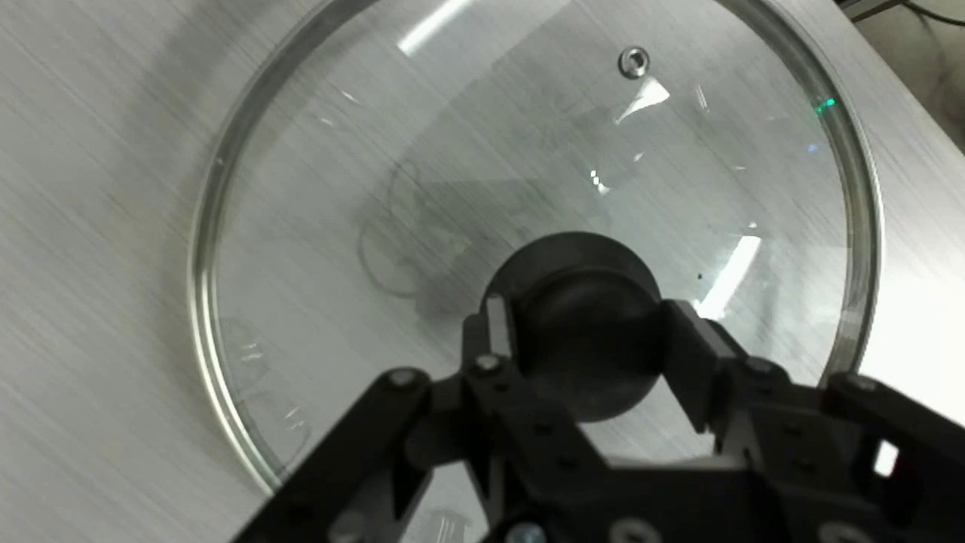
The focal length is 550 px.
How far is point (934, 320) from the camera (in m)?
0.249
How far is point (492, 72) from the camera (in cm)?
22.1
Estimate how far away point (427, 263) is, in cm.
21.9
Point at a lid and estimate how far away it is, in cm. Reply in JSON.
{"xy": [454, 129], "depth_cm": 21.8}
